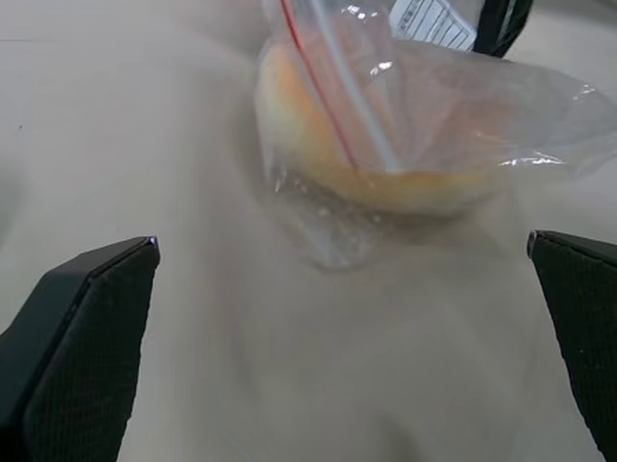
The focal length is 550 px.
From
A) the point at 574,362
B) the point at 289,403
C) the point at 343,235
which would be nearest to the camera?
the point at 574,362

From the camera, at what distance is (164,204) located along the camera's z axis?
0.19m

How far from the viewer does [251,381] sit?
0.14 meters

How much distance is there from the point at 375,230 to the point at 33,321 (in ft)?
0.42

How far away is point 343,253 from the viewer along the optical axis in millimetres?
176

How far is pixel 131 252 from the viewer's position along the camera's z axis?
92 mm

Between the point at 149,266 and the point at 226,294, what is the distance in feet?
0.23

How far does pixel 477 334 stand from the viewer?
156 millimetres

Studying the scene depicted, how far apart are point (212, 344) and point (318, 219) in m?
0.06

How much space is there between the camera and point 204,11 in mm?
286

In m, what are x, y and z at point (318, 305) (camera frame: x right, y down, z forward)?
(0.003, 0.022, 0.162)

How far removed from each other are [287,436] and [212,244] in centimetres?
6.9

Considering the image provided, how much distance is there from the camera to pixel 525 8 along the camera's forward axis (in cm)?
19.6

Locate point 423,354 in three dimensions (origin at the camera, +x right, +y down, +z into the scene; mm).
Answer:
(32, 34, 152)

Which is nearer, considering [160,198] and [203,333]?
[203,333]

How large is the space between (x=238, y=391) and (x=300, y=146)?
8.3cm

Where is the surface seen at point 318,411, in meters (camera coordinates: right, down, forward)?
(0.003, 0.046, 0.139)

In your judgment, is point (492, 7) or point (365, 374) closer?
point (365, 374)

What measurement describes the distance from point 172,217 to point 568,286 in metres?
0.13

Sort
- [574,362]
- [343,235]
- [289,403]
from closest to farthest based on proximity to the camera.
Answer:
[574,362] → [289,403] → [343,235]

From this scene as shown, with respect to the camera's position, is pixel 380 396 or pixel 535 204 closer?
pixel 380 396

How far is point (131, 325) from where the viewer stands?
0.09 meters

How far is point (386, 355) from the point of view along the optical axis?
0.15m
